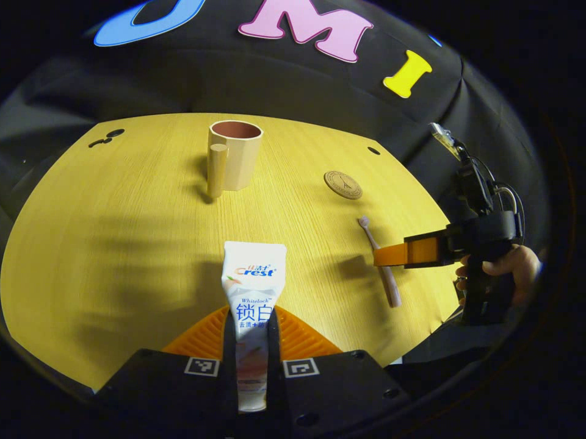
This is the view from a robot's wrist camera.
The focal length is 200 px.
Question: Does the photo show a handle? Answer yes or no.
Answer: yes

